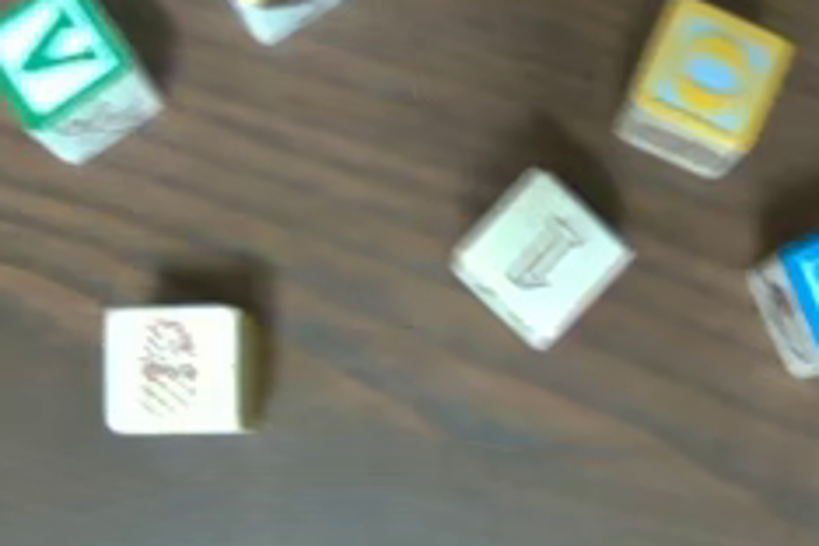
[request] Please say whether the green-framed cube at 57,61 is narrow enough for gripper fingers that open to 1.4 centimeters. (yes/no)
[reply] No
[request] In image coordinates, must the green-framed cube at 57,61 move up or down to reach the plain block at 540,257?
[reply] Down
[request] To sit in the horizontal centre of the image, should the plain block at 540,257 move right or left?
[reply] Left
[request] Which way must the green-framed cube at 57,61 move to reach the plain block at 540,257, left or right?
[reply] Right
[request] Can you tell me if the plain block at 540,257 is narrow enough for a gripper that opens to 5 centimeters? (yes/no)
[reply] Yes
